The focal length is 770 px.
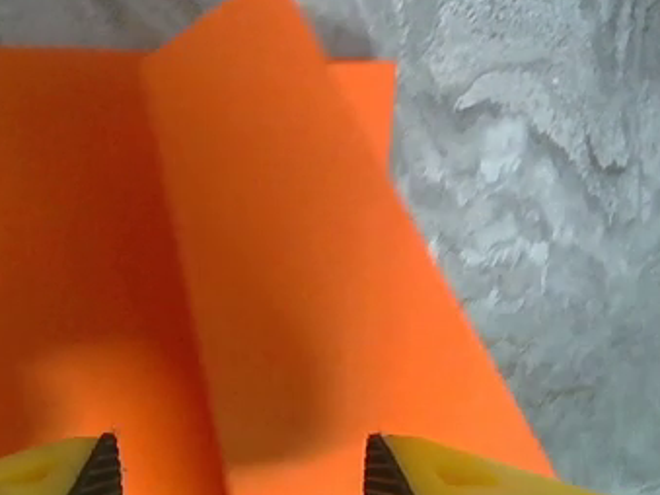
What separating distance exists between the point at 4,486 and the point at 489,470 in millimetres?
48

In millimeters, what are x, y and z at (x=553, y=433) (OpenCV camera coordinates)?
(70, 59, 259)

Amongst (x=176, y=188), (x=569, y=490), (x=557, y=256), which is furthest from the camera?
(x=557, y=256)

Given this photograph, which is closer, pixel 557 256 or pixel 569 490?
pixel 569 490

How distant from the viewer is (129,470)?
0.346ft

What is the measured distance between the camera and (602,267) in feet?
0.870

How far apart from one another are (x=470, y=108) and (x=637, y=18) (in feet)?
0.355

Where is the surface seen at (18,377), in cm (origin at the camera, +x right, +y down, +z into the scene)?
(-3.8, 1.6, 9.0)

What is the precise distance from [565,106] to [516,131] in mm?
29

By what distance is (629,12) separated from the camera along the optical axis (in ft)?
0.787

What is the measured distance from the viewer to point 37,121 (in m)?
0.086

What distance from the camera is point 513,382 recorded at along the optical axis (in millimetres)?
222

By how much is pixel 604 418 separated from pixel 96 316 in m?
0.245

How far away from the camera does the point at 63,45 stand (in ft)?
0.286

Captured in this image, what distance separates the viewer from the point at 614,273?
0.276 meters

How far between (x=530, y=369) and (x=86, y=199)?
0.549 ft

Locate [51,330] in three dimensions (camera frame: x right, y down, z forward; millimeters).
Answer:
(-35, 10, 93)

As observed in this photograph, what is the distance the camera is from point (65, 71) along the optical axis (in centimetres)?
8.8

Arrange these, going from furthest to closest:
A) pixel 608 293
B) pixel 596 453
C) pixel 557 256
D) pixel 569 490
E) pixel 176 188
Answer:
pixel 596 453, pixel 608 293, pixel 557 256, pixel 176 188, pixel 569 490

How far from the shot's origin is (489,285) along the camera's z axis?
0.198 metres

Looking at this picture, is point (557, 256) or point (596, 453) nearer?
point (557, 256)

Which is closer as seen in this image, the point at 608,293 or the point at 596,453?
the point at 608,293

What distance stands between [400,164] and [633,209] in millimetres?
157
